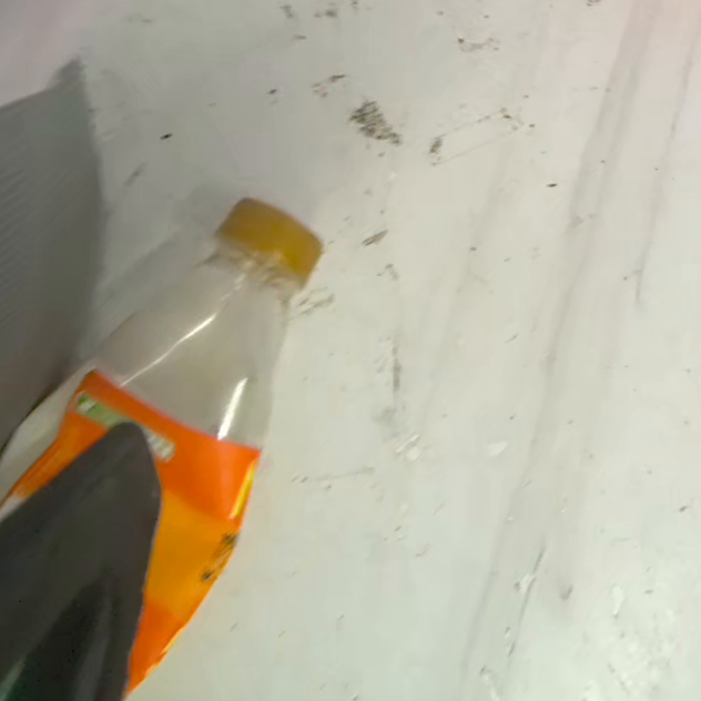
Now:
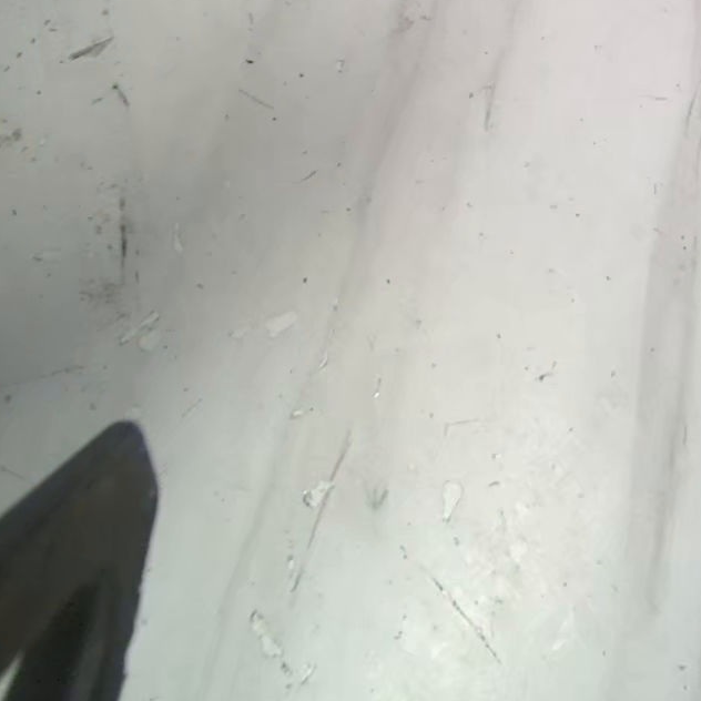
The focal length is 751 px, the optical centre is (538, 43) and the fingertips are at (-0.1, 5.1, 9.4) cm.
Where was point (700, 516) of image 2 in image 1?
out of view
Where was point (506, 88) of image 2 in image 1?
[650, 272]
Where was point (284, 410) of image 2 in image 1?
[500, 516]
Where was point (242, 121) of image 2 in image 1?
[469, 293]
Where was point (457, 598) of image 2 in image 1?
[624, 680]
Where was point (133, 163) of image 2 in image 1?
[401, 322]
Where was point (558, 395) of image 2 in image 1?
[695, 525]
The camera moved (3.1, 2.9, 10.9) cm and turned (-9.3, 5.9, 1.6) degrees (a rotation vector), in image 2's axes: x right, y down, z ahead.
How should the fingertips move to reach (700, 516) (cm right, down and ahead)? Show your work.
In image 1: out of view, so can't triangulate
Estimated depth ≈ 26.2 cm
Right of the camera ≈ 5.7 cm
Down from the camera ≈ 15.5 cm
From the fingertips = (right, down, depth) - fingertips = (5.7, 15.5, 26.2) - (-0.1, 5.1, 9.4) = (5.8, 10.4, 16.8) cm
Between the fingers? no
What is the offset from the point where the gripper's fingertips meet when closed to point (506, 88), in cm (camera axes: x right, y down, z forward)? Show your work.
In image 1: (650, 272)
Lens distortion: small
Corrected for the turn = (650, 272) rotated by (9.3, -5.9, -1.6) degrees = (574, 140)
Parallax in x = 574 - 506 = 68 px
Pixels from centre = 574 - 538 = 36 px
Depth = (focal length * move right - pixels from centre * move ahead) / parallax = (751 * 3.1 - 36 * 10.9) / 68 = (2328.1 - 392.4) / 68 = 1935.7 / 68 = 28.5 cm
Right of the camera = (x - centre x) * depth / focal length = (506 - 538) * 28.5 / 751 = -1.2 cm
Down from the camera = (y - centre y) * depth / focal length = (88 - 43) * 28.5 / 751 = 1.7 cm
From the fingertips = (right, down, depth) - fingertips = (-1.2, 1.7, 28.5) - (-0.1, 5.1, 9.4) = (-1.1, -3.4, 19.1) cm
Between the fingers? no
